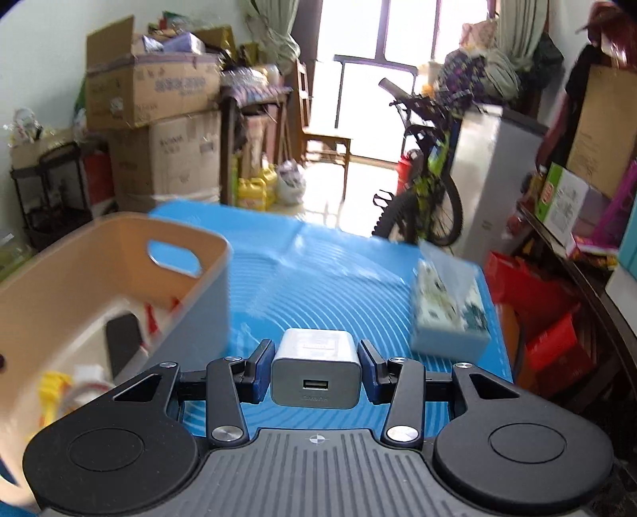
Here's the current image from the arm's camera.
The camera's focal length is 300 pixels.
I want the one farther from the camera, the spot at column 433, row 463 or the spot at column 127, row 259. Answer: the spot at column 127, row 259
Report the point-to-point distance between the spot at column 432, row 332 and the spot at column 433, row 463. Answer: 28 cm
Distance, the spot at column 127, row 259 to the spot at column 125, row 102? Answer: 65 cm
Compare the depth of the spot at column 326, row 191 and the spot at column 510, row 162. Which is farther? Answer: the spot at column 326, row 191
